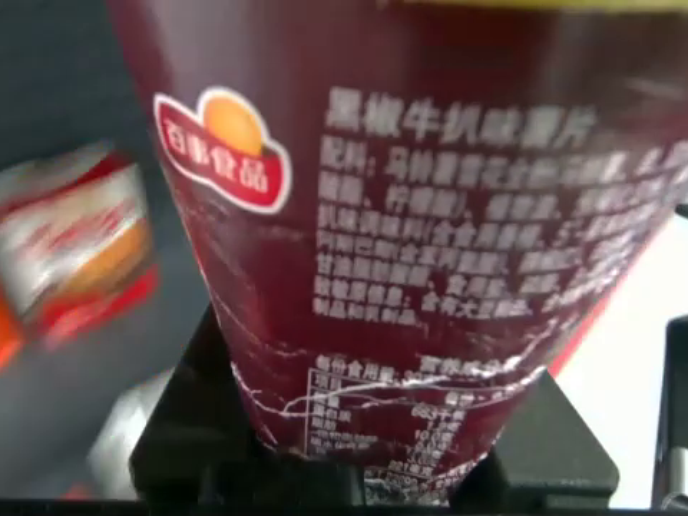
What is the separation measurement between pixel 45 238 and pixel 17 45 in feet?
0.421

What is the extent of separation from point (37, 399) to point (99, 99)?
9.13 inches

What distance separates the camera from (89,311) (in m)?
0.381

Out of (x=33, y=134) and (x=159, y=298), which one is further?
(x=159, y=298)

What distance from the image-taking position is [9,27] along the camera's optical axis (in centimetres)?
28.1

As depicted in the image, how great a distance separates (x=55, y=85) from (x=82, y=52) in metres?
0.031

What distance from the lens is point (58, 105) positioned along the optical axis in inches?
12.90

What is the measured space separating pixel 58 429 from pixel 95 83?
0.256 metres

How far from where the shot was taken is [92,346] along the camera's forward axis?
37.1 cm

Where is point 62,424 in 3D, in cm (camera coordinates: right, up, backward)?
(-20.2, -12.0, -31.9)

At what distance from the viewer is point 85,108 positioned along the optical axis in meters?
0.344

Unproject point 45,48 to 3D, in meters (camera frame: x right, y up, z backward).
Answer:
(-0.202, 0.143, -0.302)

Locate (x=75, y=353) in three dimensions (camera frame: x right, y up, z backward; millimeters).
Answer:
(-218, -78, -363)

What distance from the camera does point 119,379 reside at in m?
0.353

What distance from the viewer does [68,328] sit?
0.373 metres

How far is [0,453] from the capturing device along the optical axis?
0.970 ft

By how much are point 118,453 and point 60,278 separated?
0.139 m

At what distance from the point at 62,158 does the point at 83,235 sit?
59 mm

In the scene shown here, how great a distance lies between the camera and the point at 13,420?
12.38 inches
